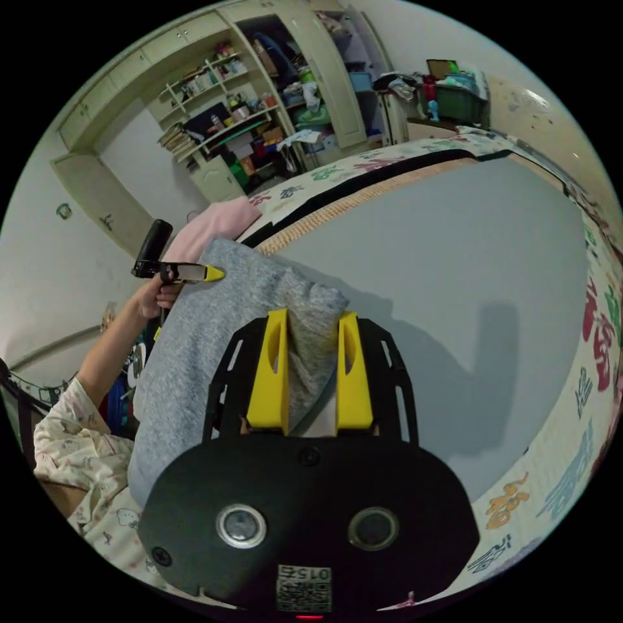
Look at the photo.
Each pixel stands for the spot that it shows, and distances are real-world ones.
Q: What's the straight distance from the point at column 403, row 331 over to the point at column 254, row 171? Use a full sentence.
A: Measured in 3D, the distance from the point at column 403, row 331 to the point at column 254, row 171 is 347.5 centimetres.
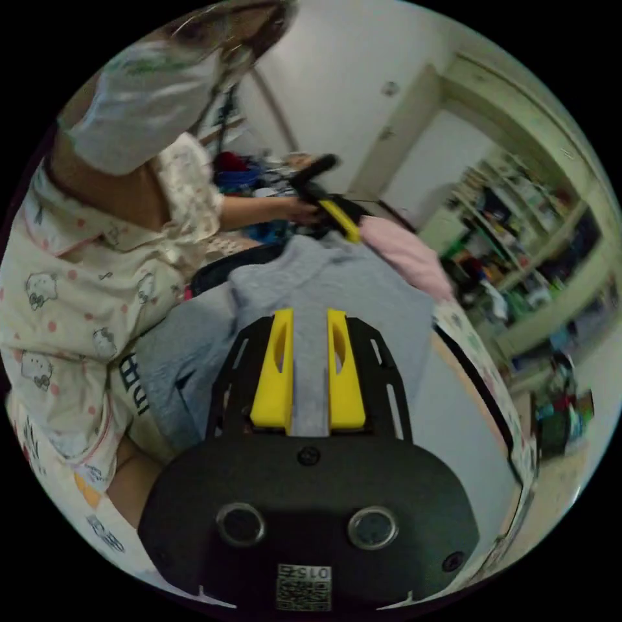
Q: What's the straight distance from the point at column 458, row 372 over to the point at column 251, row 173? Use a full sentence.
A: Measured in 3D, the distance from the point at column 458, row 372 to the point at column 251, row 173 is 162.5 centimetres.
